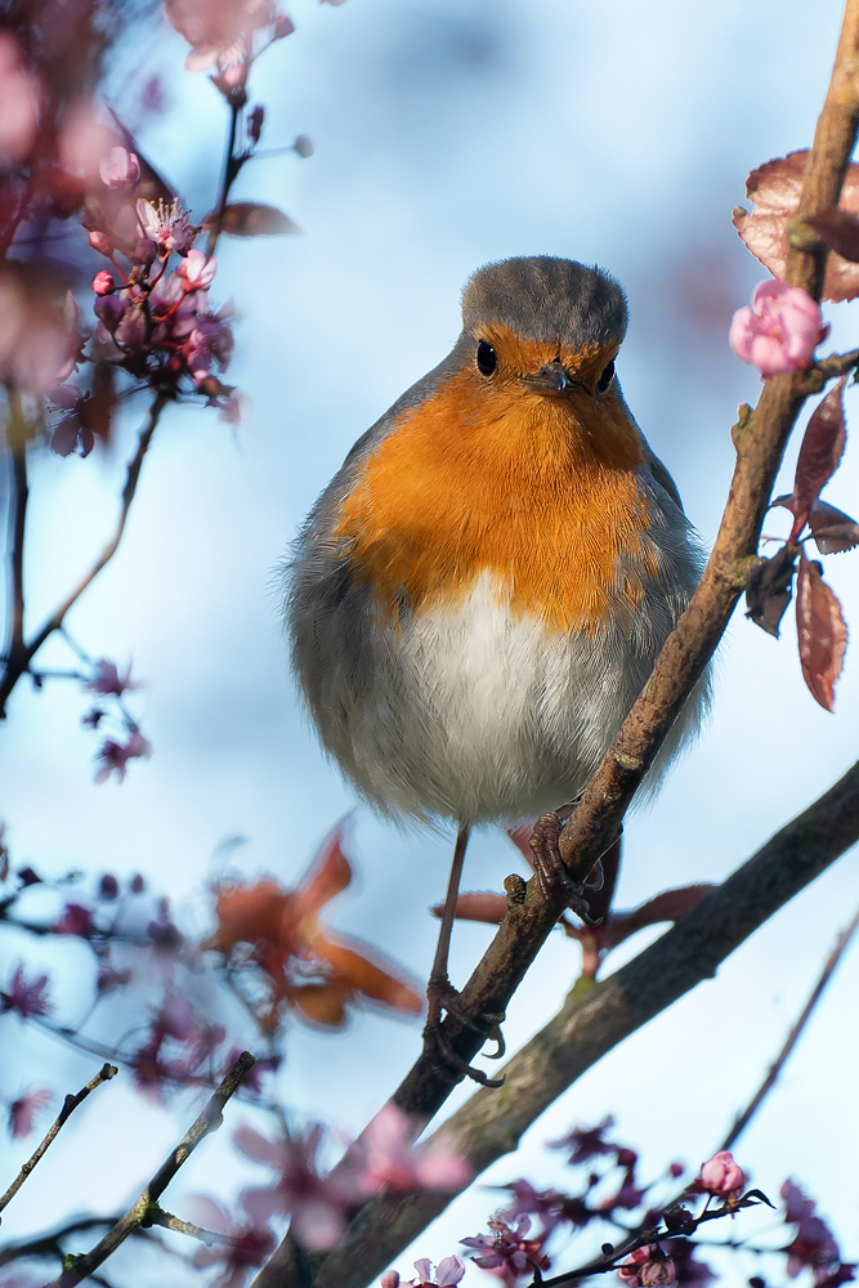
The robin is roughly 6.1 cm across.
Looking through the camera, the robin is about 28.3 cm away.
